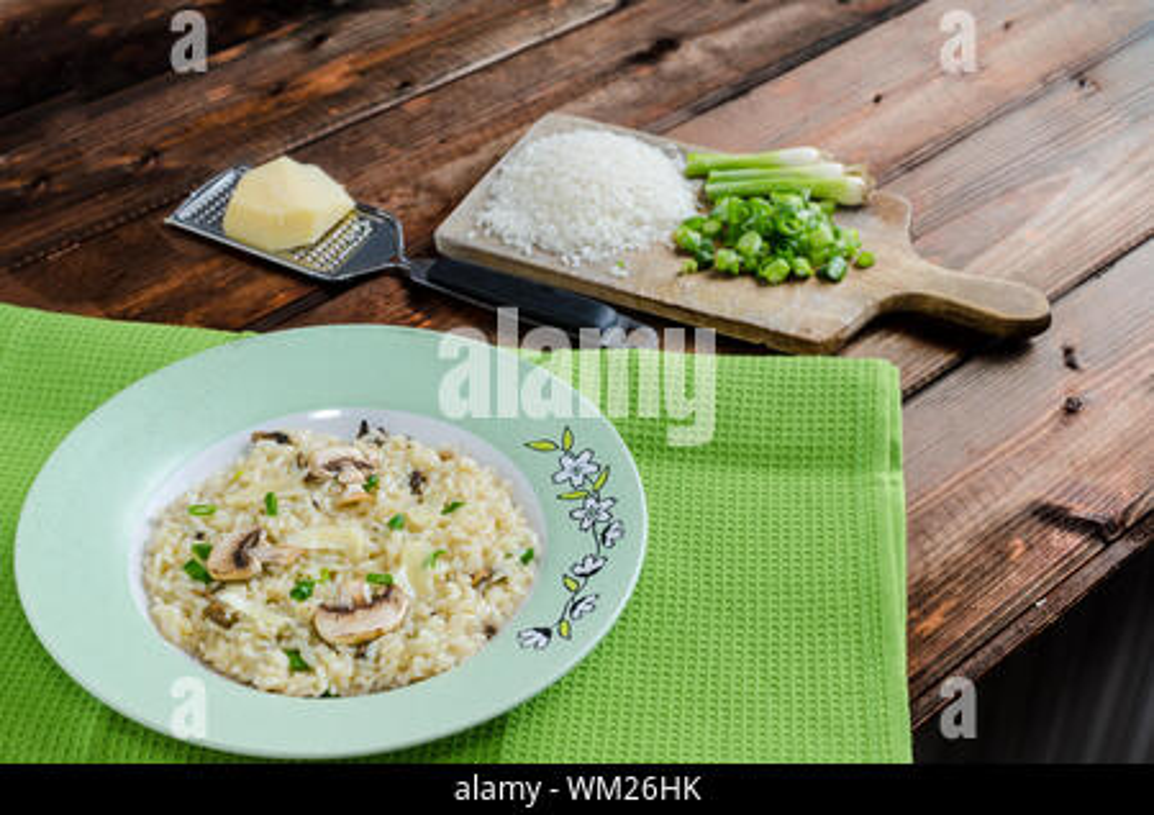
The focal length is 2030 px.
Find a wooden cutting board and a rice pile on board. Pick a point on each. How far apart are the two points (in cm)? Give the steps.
Wooden cutting board: pixel (755, 298), depth ≈ 97.7 cm
Rice pile on board: pixel (585, 196), depth ≈ 101.8 cm
Gap across the image ≈ 9.7 cm
Depth gap = 101.8 - 97.7 = 4.1 cm
Total distance = sqrt(gap across the image^2 + depth gap^2) = sqrt(9.7^2 + 4.1^2) = 10.5 cm
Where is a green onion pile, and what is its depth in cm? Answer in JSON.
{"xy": [775, 216], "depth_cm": 100.0}
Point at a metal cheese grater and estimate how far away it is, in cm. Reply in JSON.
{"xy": [385, 252], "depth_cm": 101.4}
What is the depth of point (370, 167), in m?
1.086
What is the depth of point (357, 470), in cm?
83.9
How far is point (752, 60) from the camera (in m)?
1.174
